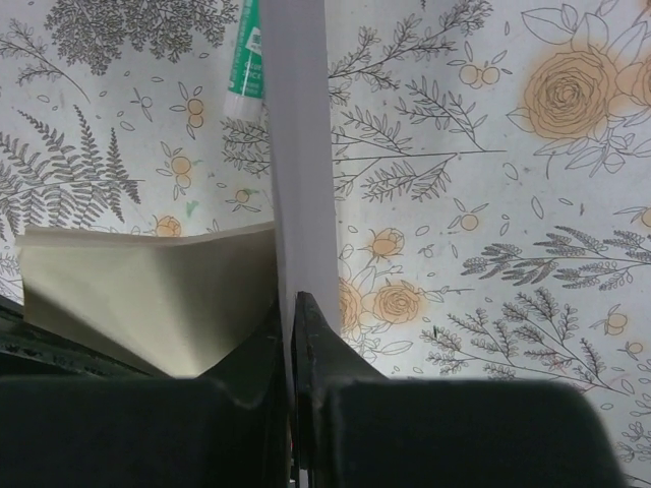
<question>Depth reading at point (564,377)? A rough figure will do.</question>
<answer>roughly 27 cm</answer>
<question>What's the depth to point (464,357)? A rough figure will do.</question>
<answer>roughly 28 cm</answer>
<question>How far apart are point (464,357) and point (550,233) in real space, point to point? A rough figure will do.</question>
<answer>roughly 9 cm</answer>
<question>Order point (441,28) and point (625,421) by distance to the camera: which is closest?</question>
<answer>point (441,28)</answer>
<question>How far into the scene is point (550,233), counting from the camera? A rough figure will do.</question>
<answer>roughly 24 cm</answer>
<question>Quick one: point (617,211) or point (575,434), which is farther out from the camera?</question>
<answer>point (617,211)</answer>
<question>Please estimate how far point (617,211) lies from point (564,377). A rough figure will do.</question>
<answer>roughly 10 cm</answer>
